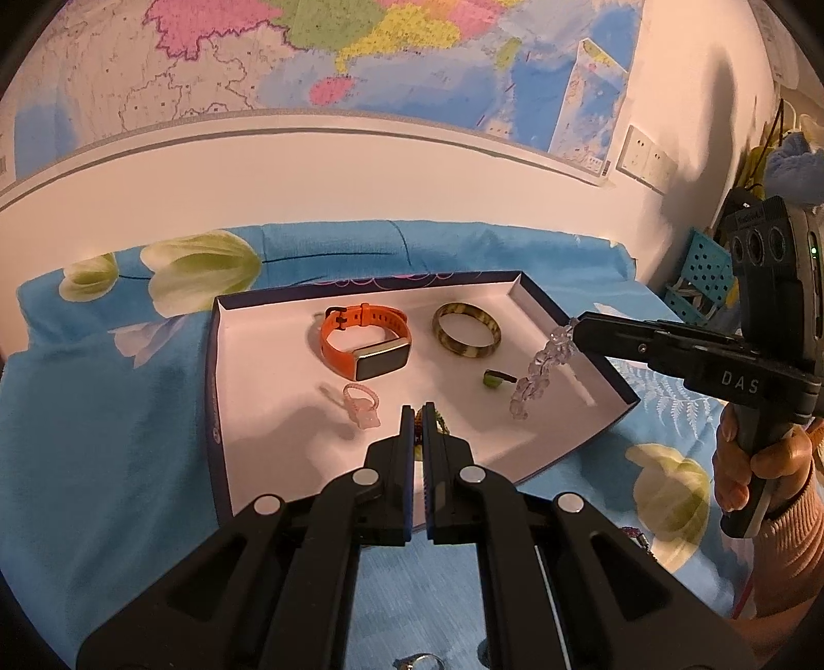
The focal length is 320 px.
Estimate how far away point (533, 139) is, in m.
0.317
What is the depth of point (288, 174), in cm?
24.8
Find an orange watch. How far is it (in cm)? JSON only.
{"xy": [370, 361], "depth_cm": 20.4}
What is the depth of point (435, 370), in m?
0.235
